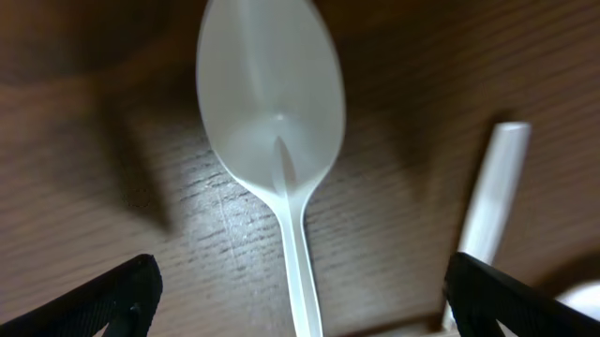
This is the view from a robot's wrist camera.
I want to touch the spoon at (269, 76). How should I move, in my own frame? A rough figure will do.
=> left 8 mm; up 59 mm; forward 18 mm
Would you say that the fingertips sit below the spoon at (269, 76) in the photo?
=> yes
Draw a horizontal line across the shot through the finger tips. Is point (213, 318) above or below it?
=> below
